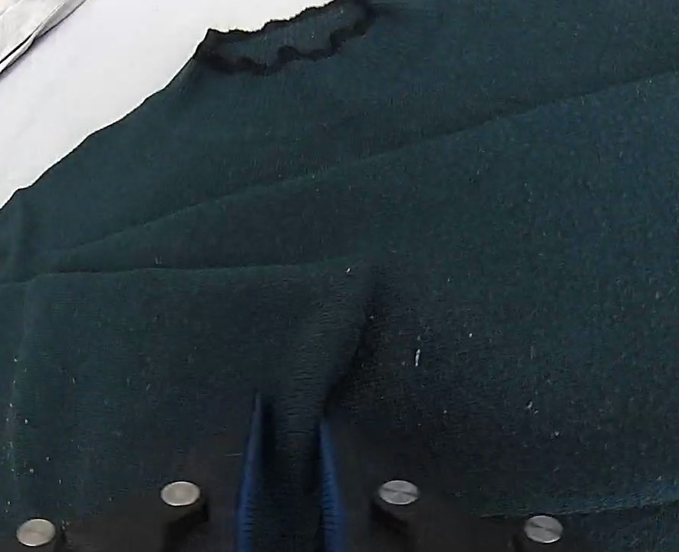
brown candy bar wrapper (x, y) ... not found
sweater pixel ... (531, 246)
